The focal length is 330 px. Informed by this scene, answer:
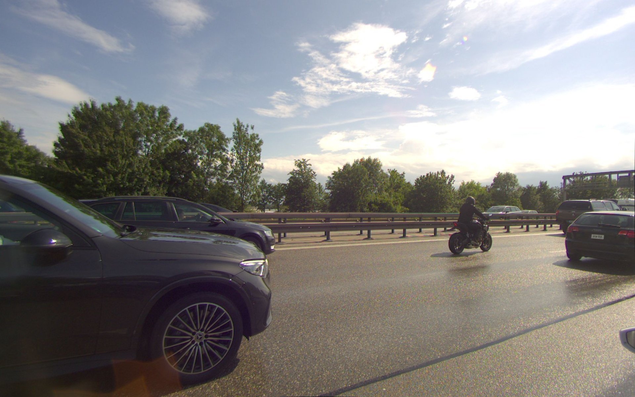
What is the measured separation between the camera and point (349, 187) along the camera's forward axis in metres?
43.7

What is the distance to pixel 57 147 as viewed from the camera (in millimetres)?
32372

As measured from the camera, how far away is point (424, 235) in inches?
567

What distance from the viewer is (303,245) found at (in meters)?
10.2

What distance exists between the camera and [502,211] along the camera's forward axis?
21499mm

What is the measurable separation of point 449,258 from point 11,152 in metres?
35.7

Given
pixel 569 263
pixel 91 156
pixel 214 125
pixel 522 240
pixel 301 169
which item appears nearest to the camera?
pixel 569 263

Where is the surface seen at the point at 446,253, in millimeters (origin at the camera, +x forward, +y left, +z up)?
(9277, -3616, -1438)

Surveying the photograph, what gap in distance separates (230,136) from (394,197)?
82.6ft

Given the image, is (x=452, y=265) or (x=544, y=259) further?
(x=544, y=259)

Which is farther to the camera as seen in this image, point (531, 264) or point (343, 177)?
point (343, 177)

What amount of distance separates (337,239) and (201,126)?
28.8 m

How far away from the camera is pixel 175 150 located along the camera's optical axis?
119 ft

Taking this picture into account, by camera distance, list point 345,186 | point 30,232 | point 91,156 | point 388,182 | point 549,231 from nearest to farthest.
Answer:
point 30,232 → point 549,231 → point 91,156 → point 345,186 → point 388,182

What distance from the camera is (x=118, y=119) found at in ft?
107

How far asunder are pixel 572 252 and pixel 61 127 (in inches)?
1631

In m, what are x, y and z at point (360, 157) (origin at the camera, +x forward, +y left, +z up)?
(52.06, -6.47, 6.68)

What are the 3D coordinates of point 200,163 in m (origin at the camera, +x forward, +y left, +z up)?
(36.43, 13.38, 3.97)

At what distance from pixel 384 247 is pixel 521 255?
3.87m

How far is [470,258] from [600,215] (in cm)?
320

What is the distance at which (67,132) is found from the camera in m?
32.1

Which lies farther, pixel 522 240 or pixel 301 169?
pixel 301 169

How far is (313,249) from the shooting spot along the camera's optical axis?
9.41 metres
